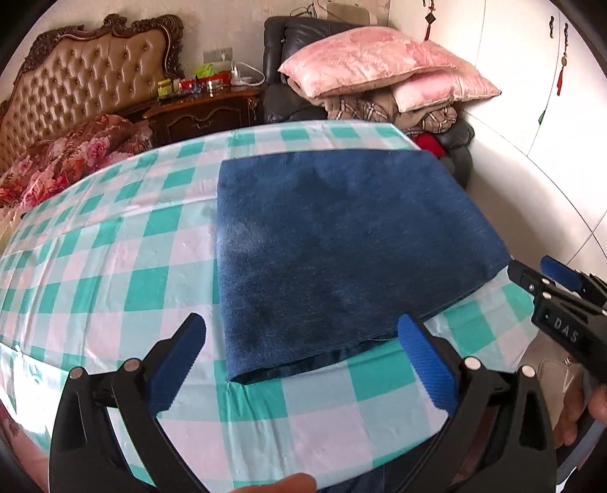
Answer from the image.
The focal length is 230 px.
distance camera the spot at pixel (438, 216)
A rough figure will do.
That's 24 cm.

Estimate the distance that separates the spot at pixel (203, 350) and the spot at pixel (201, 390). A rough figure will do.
Estimated: 4 cm.

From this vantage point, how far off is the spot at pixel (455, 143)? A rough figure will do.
The spot at pixel (455, 143) sits about 74 cm away.

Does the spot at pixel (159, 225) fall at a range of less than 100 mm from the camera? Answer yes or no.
No.

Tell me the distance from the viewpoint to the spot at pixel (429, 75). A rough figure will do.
It's roughly 57 cm from the lens.

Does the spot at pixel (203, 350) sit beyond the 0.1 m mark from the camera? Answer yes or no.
Yes.

